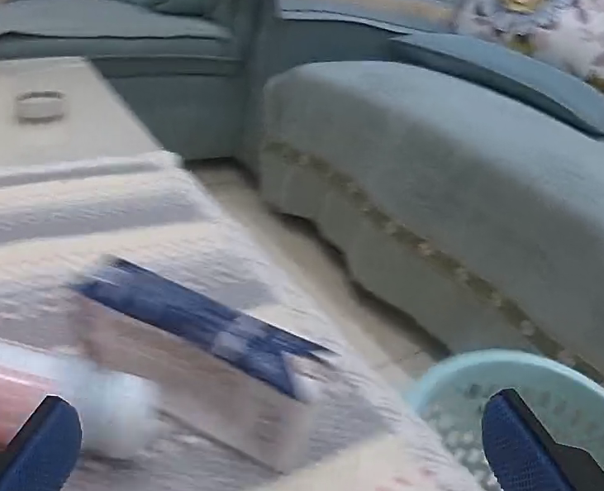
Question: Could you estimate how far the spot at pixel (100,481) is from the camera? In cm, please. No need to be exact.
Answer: 20 cm

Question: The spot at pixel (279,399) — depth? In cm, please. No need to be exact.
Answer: 22 cm

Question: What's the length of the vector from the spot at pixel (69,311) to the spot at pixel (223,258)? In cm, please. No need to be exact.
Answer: 13 cm

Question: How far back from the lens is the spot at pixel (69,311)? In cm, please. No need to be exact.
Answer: 30 cm

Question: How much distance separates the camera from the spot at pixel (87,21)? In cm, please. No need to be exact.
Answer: 119 cm

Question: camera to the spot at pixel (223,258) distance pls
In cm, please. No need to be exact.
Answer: 39 cm

